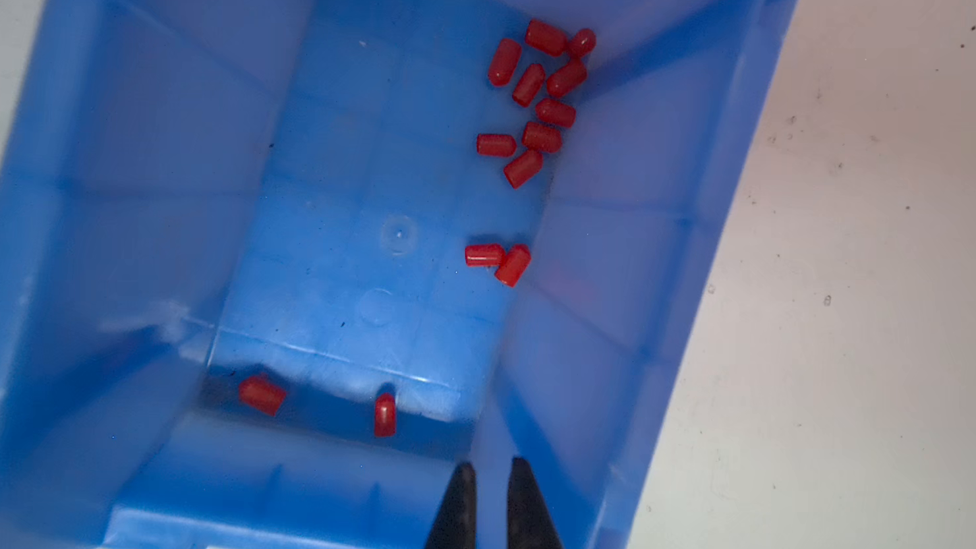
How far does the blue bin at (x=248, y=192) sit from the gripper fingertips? The Euclidean distance from the gripper fingertips to the blue bin is 151mm.
